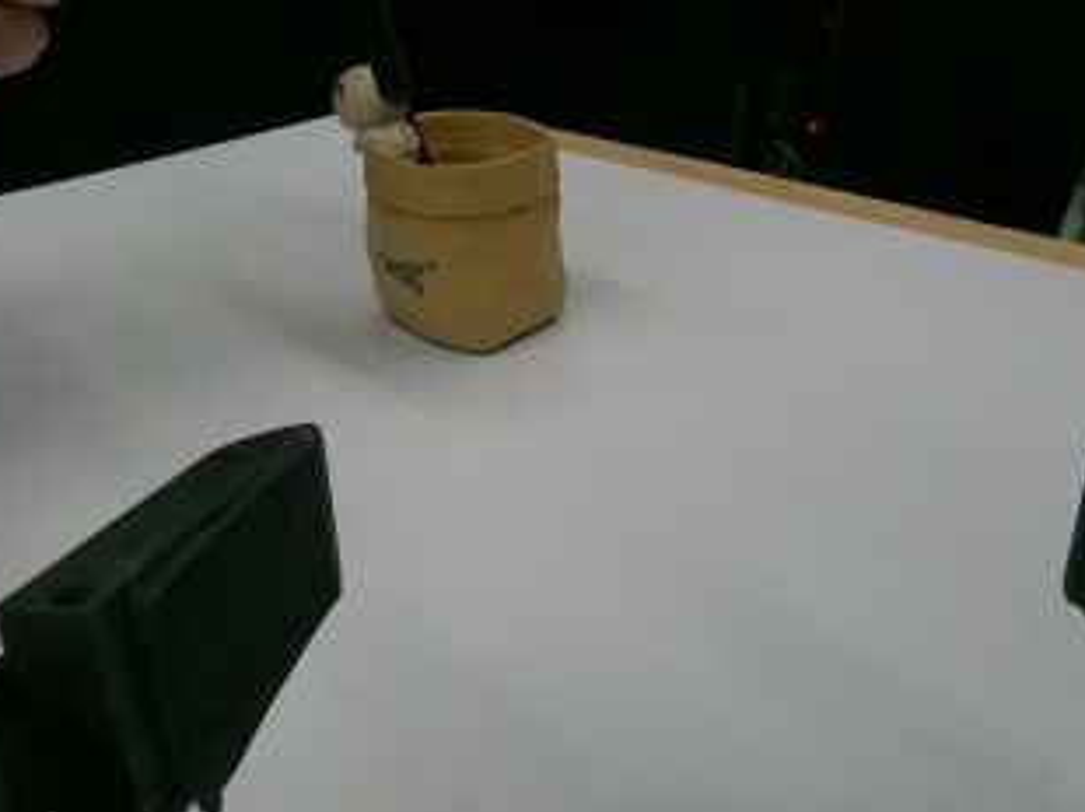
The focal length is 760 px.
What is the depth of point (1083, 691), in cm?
17.9
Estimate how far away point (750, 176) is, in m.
0.554
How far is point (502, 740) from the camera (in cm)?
17.0
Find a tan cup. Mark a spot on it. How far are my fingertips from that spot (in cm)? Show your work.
Where the fingertips would meet: at (691, 464), depth ≈ 11.2 cm
Tan cup: at (467, 211), depth ≈ 27.4 cm
Forward = object depth - fingertip depth = 27.4 - 11.2 = 16.2 cm
Right of the fingertips ≈ -6.8 cm
Down from the fingertips ≈ -8.2 cm
Distance = √(forward² + right² + down²) = √(16.2² + (-6.8)² + (-8.2)²) = 19.4 cm
